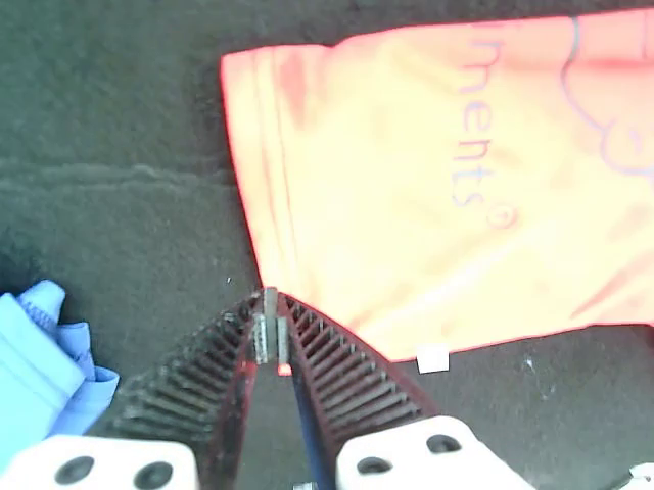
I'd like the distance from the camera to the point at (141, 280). Roughly 7.7 inches from the viewpoint.
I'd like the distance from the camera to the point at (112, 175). Roughly 7.0 inches from the viewpoint.
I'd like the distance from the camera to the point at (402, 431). Roughly 3.2 inches from the viewpoint.
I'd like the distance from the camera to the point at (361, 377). Roughly 3.7 inches from the viewpoint.
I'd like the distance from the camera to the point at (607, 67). Roughly 6.6 inches from the viewpoint.
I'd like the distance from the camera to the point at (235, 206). Roughly 7.2 inches from the viewpoint.
